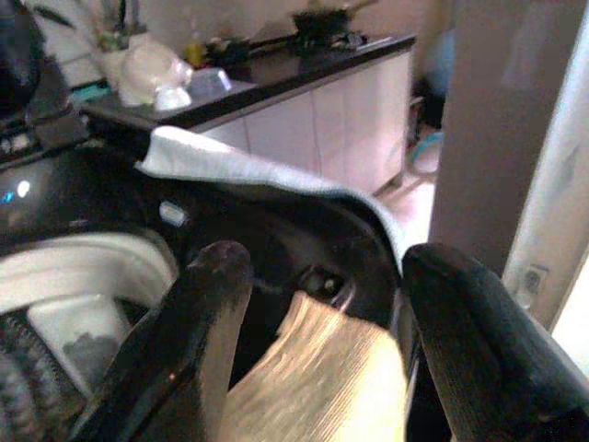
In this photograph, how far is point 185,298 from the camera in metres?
0.072

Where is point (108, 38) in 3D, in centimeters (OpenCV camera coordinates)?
(-48.2, -46.2, 94.8)

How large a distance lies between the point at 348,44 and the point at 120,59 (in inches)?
26.93

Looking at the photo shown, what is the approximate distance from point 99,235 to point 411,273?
0.436m

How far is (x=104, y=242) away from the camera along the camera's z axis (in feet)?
1.458

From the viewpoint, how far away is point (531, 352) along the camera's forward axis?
2.33 inches

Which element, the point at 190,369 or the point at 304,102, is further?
the point at 304,102

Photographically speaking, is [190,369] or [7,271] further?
[7,271]

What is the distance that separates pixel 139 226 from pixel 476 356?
42.4 cm

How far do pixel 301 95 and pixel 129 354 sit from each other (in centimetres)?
104.5

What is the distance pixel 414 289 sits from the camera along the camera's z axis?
0.303 ft

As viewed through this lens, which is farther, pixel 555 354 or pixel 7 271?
pixel 7 271

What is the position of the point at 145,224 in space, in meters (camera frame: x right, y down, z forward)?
(-0.173, 0.005, 0.426)

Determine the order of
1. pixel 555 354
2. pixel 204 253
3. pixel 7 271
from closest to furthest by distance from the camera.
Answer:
pixel 555 354 → pixel 204 253 → pixel 7 271

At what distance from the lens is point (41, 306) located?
1.506 ft

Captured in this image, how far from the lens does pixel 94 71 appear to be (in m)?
1.044

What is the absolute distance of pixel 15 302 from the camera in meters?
0.452

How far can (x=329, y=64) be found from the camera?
1.059 metres

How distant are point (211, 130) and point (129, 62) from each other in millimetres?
253

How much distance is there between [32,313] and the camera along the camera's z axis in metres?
0.459

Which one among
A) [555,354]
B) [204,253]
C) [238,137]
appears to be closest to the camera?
[555,354]

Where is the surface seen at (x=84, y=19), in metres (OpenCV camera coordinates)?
(-0.562, -0.528, 0.982)

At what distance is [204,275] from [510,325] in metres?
0.059
